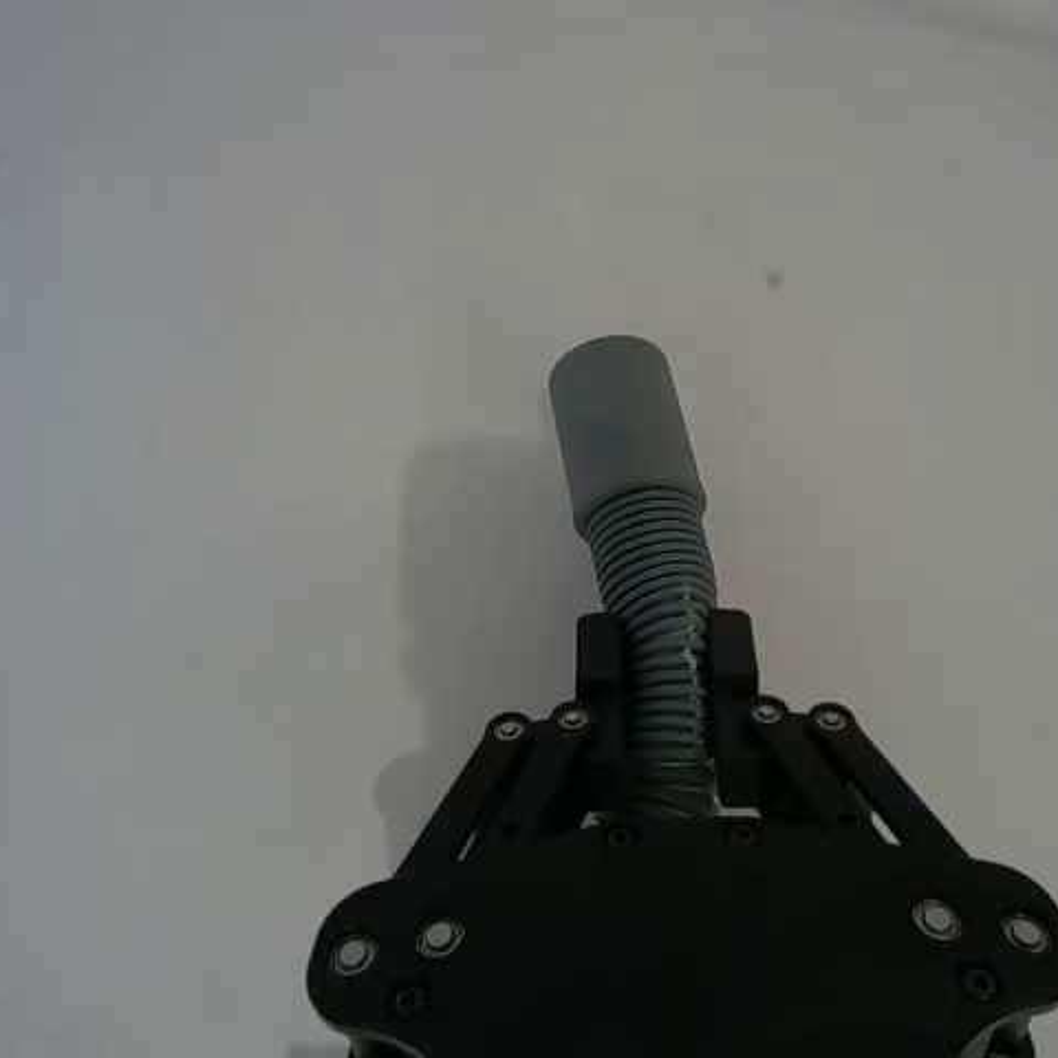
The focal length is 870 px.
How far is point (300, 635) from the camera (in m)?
0.18
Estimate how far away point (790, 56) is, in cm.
28.0
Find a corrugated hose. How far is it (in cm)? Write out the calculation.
Pixel: (668, 578)
Endpoints: (597, 587), (712, 567)
Size in pixels = √((712 − 597)² + (587 − 567)²) = 117 px
Real size ≈ 2.4 cm
Depth = focal length × real size ÷ size in pixels = 870 × 2.4 ÷ 117 = 17.8 cm
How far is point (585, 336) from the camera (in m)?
0.22
